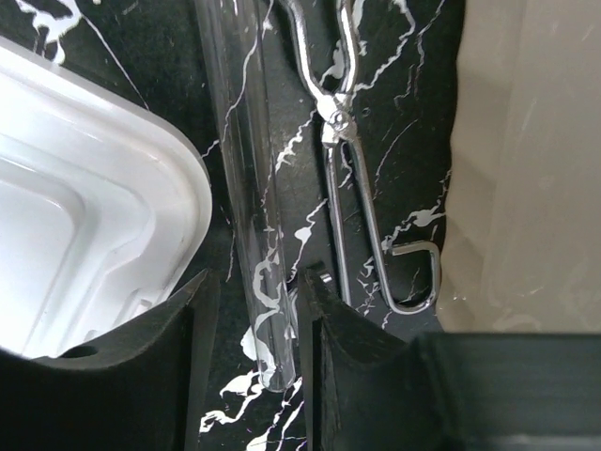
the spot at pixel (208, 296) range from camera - 13 centimeters
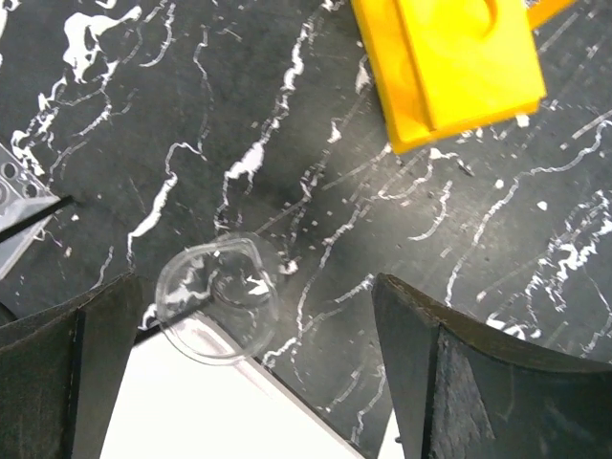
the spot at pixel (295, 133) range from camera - 24 centimeters
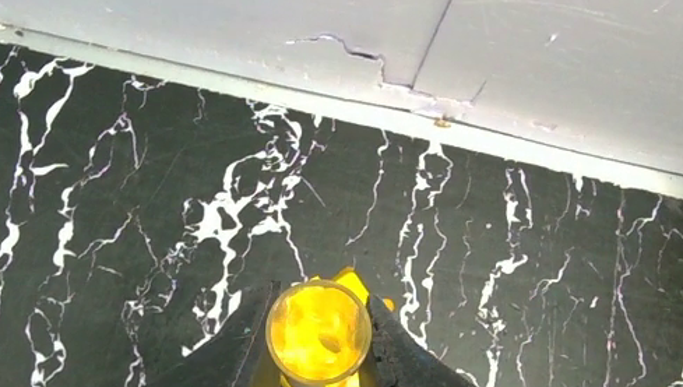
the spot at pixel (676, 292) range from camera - 41 centimeters
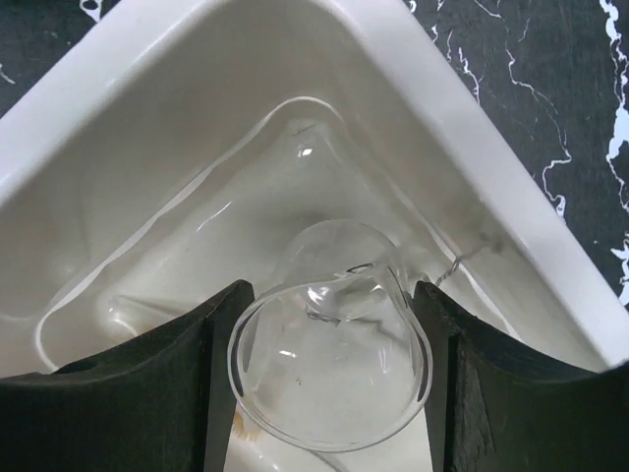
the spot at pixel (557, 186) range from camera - 23 centimeters
